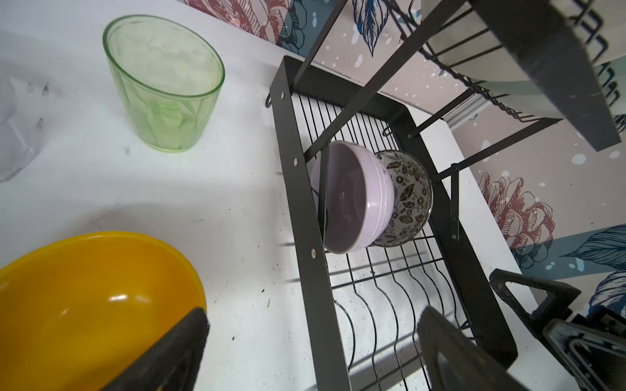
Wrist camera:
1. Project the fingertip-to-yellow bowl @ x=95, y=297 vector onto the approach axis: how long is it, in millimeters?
48mm.
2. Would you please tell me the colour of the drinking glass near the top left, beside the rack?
Translucent light green.
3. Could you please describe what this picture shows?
A dark metal dish rack holding bowls stands on a white surface, with a green glass and a yellow bowl beside it and a floral-patterned wall behind.
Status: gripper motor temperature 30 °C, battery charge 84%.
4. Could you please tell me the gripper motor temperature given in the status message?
The gripper motor temperature is 30 °C.
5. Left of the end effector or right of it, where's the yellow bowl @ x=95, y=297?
Left.
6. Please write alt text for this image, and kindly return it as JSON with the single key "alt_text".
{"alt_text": "Bowls in a dark wire dish rack on a white surface, next to a glass and another bowl, seen from above."}
